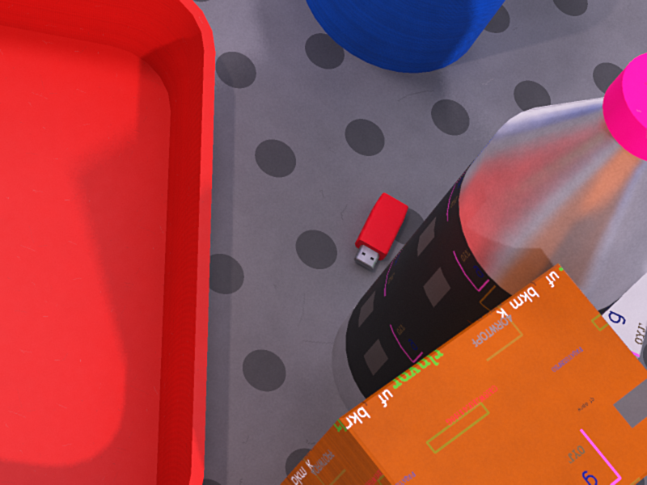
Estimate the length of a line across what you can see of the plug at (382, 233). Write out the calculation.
Actual size ≈ 1.2 cm
Endpoints: (364, 224), (394, 239)
Size in pixels = √((394 - 364)² + (239 - 224)²) = 34 px
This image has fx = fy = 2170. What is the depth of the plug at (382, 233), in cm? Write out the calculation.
Distance = focal length · actual size / size in pixels = 2170 · 1.2 / 34 = 76.6 cm
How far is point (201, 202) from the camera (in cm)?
74.4
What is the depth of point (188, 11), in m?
0.78
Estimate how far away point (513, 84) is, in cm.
87.4
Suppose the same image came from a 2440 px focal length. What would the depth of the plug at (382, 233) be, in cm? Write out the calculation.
Distance = focal length · actual size / size in pixels = 2440 · 1.2 / 34 = 86.1 cm
